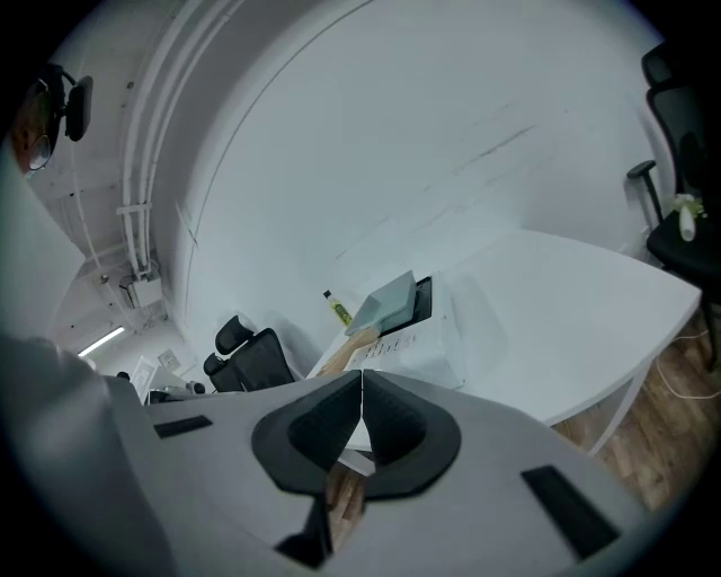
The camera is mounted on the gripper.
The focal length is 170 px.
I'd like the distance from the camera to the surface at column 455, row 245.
The surface at column 455, row 245 sits about 60.6 cm away.
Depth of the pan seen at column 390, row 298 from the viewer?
38.7 cm from the camera.
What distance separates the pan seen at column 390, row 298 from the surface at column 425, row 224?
About 39.6 cm.
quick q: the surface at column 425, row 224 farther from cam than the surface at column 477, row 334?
Yes
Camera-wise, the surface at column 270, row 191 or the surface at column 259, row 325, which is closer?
The surface at column 270, row 191, I think.
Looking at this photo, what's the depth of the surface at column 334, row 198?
The camera is 68.5 cm from the surface at column 334, row 198.
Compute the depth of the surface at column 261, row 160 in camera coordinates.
About 70.6 cm.
